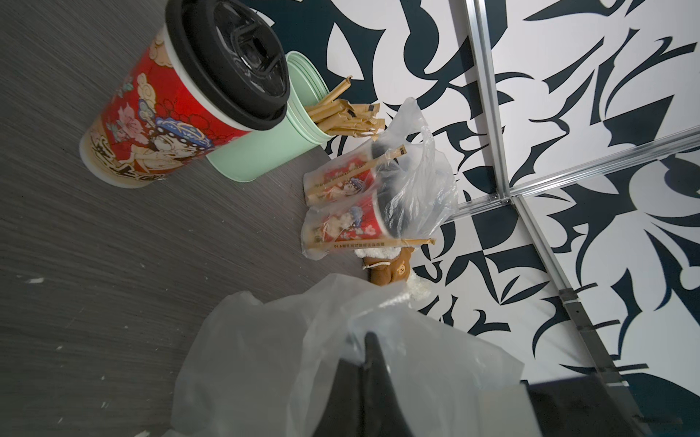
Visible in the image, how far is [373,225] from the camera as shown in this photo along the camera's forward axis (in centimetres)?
38.1

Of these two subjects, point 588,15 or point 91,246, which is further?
point 588,15

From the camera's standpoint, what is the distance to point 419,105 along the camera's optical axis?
599 millimetres

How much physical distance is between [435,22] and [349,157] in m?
0.304

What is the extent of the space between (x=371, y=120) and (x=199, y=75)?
0.175 m

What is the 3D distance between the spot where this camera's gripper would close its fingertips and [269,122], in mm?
156

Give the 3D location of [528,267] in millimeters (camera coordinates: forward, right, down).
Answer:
(700, 491, 153)

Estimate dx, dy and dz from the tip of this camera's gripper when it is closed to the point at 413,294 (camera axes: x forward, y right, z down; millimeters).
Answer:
(646, 171, 187)

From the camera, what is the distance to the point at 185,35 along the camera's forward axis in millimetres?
138

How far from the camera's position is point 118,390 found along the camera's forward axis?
0.187 metres

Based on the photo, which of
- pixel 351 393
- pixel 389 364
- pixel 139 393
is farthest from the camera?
pixel 139 393

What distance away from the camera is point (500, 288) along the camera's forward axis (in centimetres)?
70.7

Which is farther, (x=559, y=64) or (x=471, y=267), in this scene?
(x=471, y=267)

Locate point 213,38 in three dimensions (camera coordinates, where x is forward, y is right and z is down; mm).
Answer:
(138, -82, -91)

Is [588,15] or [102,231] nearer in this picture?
[102,231]

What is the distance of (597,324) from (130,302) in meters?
0.851

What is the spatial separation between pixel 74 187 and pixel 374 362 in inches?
10.79

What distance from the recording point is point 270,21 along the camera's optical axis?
18.29 inches

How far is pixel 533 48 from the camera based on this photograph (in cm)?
50.5

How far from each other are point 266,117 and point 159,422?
0.825ft

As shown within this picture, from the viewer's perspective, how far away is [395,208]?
370 mm

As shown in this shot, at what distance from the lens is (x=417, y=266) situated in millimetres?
860

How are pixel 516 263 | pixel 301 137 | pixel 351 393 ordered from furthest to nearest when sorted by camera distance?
pixel 516 263, pixel 301 137, pixel 351 393

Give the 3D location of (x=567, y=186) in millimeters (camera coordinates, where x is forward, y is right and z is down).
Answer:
(750, 645, -68)

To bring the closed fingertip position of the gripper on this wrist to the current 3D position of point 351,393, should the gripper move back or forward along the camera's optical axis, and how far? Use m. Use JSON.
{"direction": "back", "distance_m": 0.028}

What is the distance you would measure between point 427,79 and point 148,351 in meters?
0.621

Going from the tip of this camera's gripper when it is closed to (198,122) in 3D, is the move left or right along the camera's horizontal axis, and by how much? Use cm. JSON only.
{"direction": "left", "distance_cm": 10.8}
